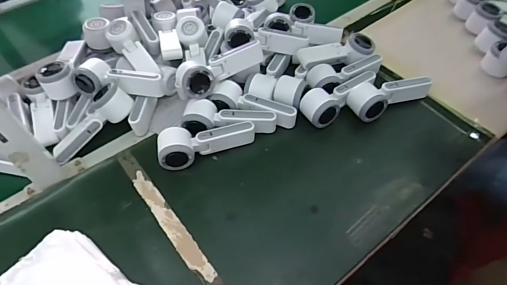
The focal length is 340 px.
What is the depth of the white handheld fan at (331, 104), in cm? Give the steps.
Opposite edges: (314, 126), (370, 71)
Physical size ≈ 15.1 cm
Apparent size = √((370 - 314)² + (126 - 71)²) = 78 px
Distance = focal length · physical size / apparent size = 340 · 15.1 / 78 = 65.8 cm
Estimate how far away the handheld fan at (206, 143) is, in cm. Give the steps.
Opposite edges: (157, 148), (253, 141)
Physical size ≈ 16.9 cm
Apparent size = √((253 - 157)² + (148 - 141)²) = 96 px
Distance = focal length · physical size / apparent size = 340 · 16.9 / 96 = 59.9 cm
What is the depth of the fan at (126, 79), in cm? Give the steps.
Opposite edges: (73, 75), (162, 79)
Physical size ≈ 16.6 cm
Apparent size = √((162 - 73)² + (79 - 75)²) = 89 px
Distance = focal length · physical size / apparent size = 340 · 16.6 / 89 = 63.4 cm
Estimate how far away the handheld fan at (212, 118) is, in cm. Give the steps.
Opposite edges: (180, 119), (276, 119)
Physical size ≈ 17.4 cm
Apparent size = 276 - 180 = 96 px
Distance = focal length · physical size / apparent size = 340 · 17.4 / 96 = 61.6 cm
